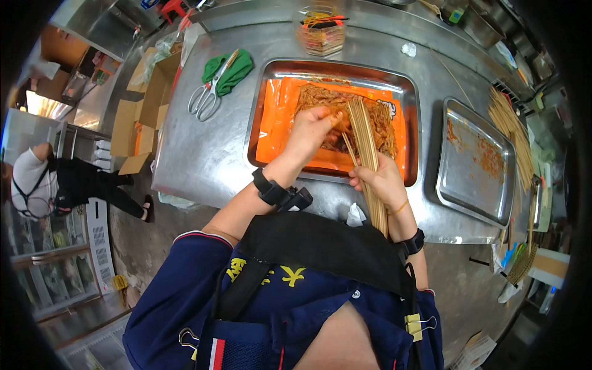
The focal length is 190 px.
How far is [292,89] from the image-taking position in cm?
41.9

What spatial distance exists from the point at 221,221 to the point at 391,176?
28.6cm

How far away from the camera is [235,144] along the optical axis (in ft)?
1.488

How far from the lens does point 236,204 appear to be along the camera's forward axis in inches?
11.65

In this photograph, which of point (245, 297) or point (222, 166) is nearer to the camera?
point (245, 297)

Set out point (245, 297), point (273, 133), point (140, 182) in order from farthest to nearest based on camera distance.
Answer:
point (140, 182)
point (273, 133)
point (245, 297)

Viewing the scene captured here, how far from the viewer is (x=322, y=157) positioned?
0.400 metres

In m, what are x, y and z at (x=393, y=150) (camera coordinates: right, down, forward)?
(0.204, -0.064, 0.330)

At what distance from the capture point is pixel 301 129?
282 millimetres

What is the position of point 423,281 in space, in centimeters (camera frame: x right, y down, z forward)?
(25.5, 18.9, 25.8)

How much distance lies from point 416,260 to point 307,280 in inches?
9.14

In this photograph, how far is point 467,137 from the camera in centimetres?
35.3

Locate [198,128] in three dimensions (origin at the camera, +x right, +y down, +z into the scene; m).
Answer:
(-0.253, -0.151, 0.468)

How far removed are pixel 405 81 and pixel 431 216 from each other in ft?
1.131

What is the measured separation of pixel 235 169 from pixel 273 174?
192 millimetres

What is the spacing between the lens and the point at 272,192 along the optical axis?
29.5 centimetres

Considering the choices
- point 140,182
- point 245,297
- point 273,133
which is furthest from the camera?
point 140,182

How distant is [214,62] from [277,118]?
27.1 centimetres

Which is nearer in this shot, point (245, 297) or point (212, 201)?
point (245, 297)

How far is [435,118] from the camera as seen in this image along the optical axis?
37.7 centimetres

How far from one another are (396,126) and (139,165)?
4.357ft

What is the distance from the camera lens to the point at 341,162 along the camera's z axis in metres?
0.391
